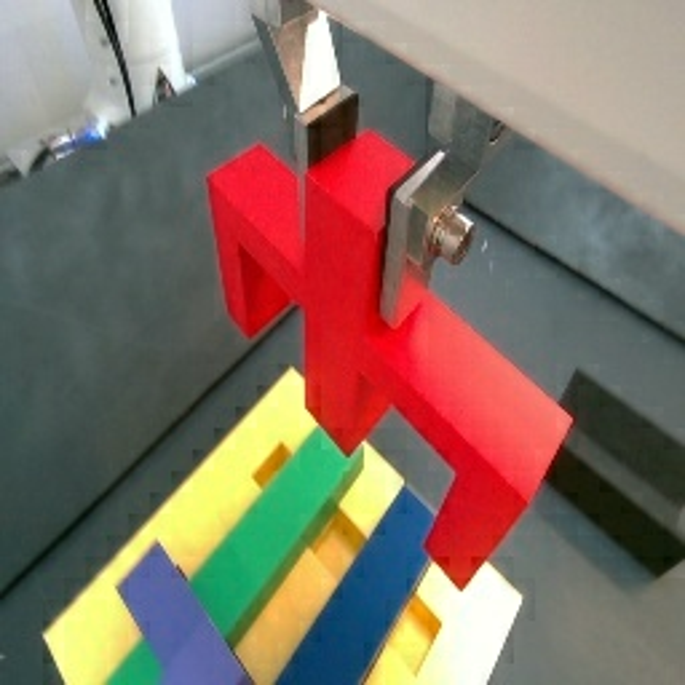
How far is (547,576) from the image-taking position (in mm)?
348

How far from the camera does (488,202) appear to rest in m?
0.586

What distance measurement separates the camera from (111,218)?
38.6cm

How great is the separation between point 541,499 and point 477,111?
36.1 centimetres

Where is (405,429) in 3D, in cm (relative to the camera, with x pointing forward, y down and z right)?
(41.9, 6.3, 7.1)

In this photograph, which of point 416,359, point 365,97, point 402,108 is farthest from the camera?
point 402,108

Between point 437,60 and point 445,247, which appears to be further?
point 445,247

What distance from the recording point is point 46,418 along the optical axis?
353mm

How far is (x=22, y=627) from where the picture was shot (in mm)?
326

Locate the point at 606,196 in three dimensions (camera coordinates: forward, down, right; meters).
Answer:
(0.516, -0.139, 0.338)

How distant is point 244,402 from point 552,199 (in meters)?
0.438

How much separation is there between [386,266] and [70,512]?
0.360 m

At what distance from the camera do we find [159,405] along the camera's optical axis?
405mm

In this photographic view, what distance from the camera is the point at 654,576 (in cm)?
34.9

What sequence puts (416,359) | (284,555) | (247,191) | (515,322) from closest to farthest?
(416,359), (247,191), (284,555), (515,322)

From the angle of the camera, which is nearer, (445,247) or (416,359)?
(445,247)

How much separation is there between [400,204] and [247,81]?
41.7cm

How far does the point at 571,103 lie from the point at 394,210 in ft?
0.189

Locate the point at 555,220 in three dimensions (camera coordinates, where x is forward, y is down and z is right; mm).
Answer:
(544, -122, 288)

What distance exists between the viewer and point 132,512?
1.225ft

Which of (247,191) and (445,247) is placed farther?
(247,191)

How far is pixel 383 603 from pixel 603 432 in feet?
0.898

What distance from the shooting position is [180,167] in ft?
1.387
